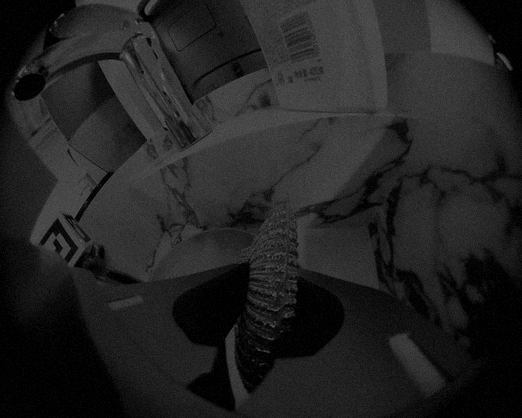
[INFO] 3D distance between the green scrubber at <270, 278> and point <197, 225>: 8.1 in
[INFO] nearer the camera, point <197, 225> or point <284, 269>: point <284, 269>
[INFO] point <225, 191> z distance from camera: 4.9 in
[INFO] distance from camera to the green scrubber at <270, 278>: 2.5 in
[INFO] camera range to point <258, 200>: 5.0 in
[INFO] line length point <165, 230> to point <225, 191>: 9.8 in
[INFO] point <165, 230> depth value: 9.9 in
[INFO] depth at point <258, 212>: 5.7 in
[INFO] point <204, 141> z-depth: 4.0 in
